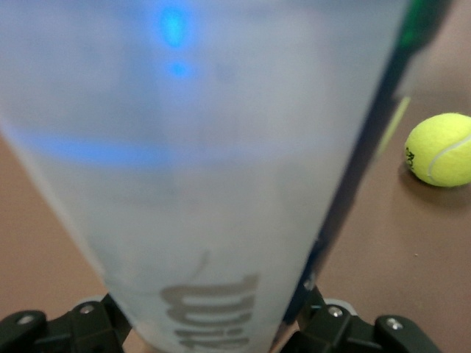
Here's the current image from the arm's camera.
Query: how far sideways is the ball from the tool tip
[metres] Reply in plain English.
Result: The side offset from the fingertips to the ball works out to 0.186 m to the right.
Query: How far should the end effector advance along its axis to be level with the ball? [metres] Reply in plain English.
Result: In the pointing direction, the distance still to close between the jaws and the ball is 0.093 m.
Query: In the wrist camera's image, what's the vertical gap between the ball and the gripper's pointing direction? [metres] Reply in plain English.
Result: For the arm to point straight at the ball, its up/down shift in the gripper's own frame is 0.083 m up.
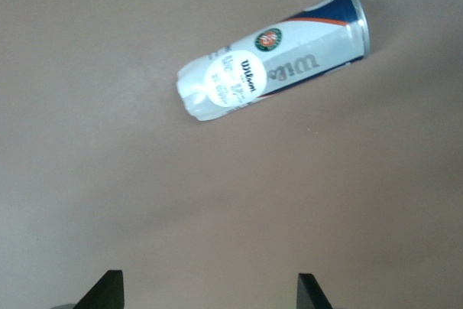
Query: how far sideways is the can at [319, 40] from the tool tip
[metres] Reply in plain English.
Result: The side offset from the fingertips to the can works out to 0.102 m to the right.
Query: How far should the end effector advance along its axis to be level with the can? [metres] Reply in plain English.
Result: In the pointing direction, the distance still to close between the jaws and the can is 0.153 m.
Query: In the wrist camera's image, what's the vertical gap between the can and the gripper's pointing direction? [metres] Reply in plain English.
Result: For the arm to point straight at the can, its up/down shift in the gripper's own frame is 0.189 m up.
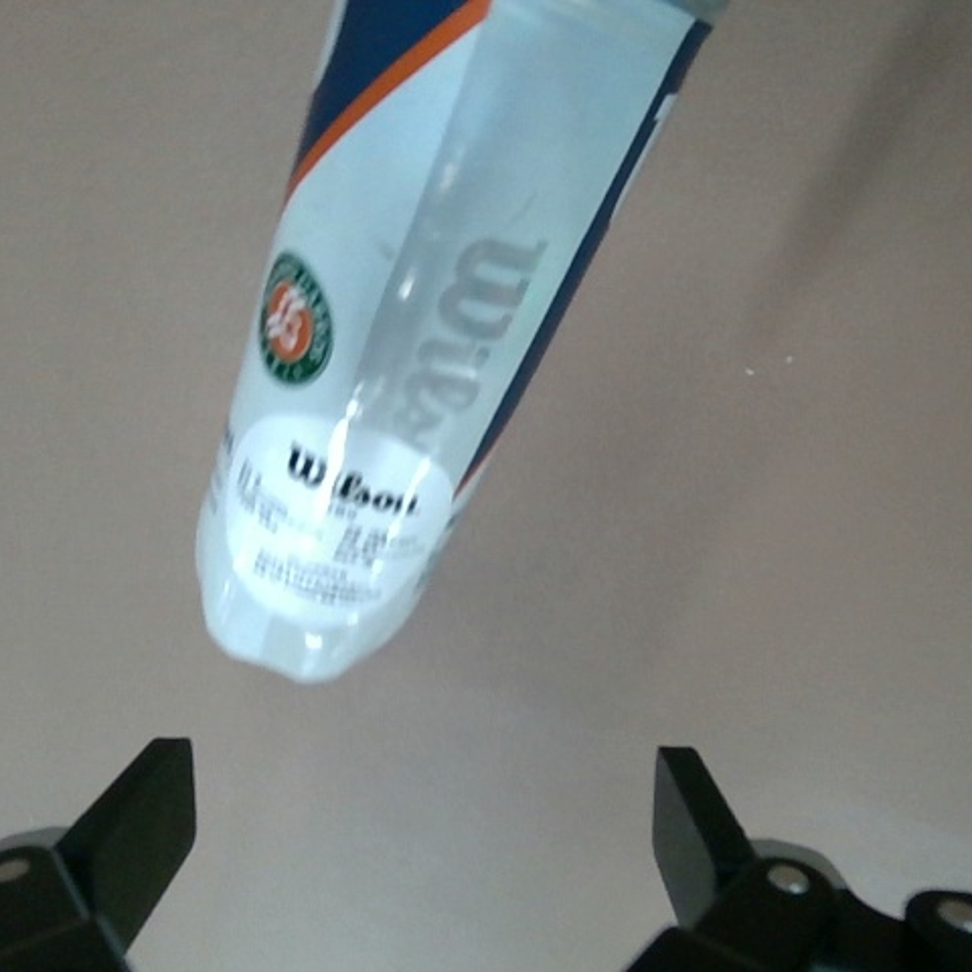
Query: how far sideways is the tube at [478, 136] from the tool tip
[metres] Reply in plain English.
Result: The side offset from the fingertips to the tube works out to 0.011 m to the right.
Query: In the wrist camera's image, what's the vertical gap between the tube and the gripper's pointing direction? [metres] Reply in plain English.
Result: For the arm to point straight at the tube, its up/down shift in the gripper's own frame is 0.129 m up.
